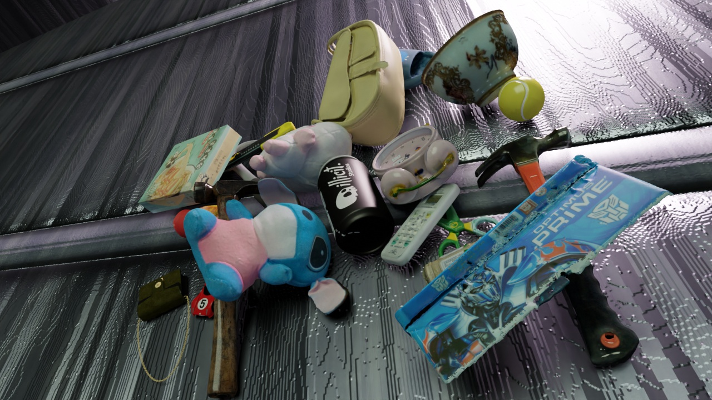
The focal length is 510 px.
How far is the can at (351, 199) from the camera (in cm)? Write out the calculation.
Opposite edges: (339, 156), (372, 253)
Actual size ≈ 14.3 cm
Size in the image = sqrt((372 - 339)^2 + (253 - 156)^2) = 102 px
Distance from the camera = focal length * actual size / size in the image = 510 * 14.3 / 102 = 71.5 cm
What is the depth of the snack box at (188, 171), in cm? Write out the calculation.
Opposite edges: (219, 127), (165, 211)
Actual size ≈ 18.1 cm
Size in the image = sqrt((219 - 165)^2 + (211 - 127)^2) = 100 px
Distance from the camera = focal length * actual size / size in the image = 510 * 18.1 / 100 = 92.3 cm
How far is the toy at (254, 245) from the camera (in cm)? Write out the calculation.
Opposite edges: (186, 239), (330, 240)
Actual size ≈ 18.6 cm
Size in the image = sqrt((330 - 186)^2 + (240 - 239)^2) = 144 px
Distance from the camera = focal length * actual size / size in the image = 510 * 18.6 / 144 = 65.9 cm
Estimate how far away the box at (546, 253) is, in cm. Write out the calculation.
Opposite edges: (422, 351), (627, 174)
Actual size ≈ 25.4 cm
Size in the image = sqrt((627 - 422)^2 + (351 - 174)^2) = 271 px
Distance from the camera = focal length * actual size / size in the image = 510 * 25.4 / 271 = 47.8 cm
